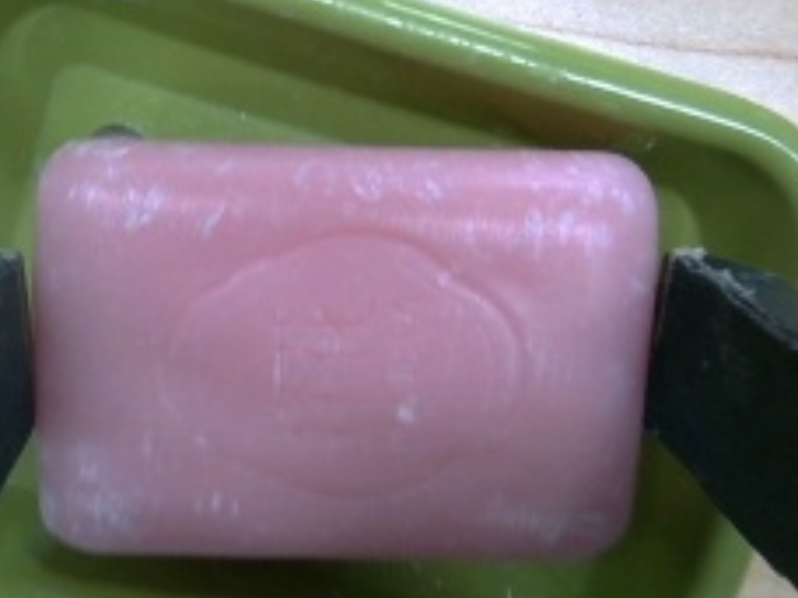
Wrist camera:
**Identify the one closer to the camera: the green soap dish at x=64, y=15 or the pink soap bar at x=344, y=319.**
The pink soap bar

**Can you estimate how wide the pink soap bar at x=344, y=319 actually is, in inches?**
1.6 inches

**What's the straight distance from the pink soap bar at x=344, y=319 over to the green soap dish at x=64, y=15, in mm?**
67 millimetres

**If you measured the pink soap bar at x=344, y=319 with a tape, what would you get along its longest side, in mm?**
64 millimetres

